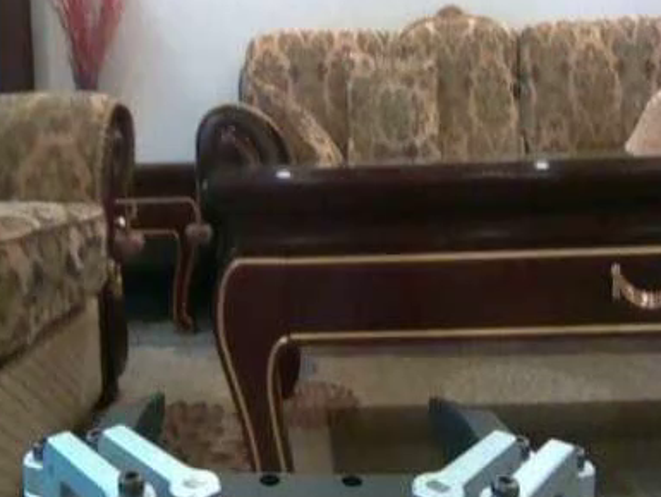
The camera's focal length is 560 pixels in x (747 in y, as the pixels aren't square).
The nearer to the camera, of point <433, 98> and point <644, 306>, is point <644, 306>.
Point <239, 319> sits three feet from the camera.
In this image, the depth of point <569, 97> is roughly eight feet.
